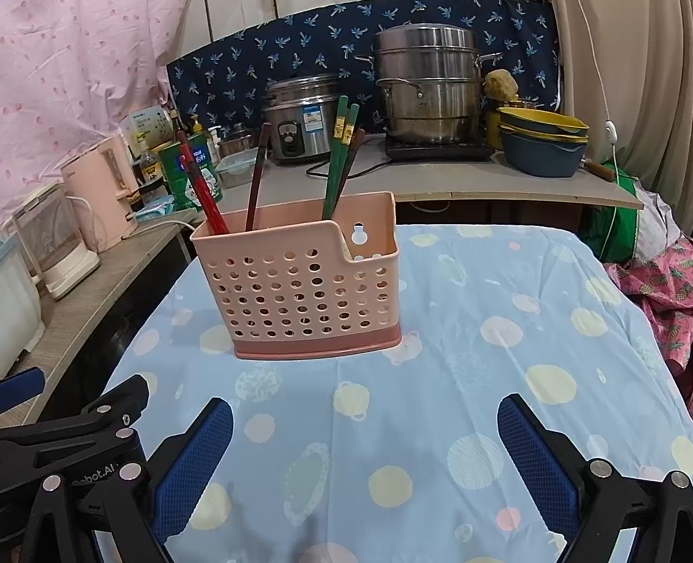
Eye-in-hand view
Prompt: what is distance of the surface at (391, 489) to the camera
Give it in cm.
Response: 21.0

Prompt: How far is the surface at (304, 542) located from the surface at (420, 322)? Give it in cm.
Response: 25.0

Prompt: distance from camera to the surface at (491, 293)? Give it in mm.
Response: 375

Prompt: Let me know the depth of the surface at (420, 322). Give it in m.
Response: 0.352

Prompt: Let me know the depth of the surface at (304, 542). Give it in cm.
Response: 18.3

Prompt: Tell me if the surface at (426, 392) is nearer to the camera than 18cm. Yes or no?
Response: No

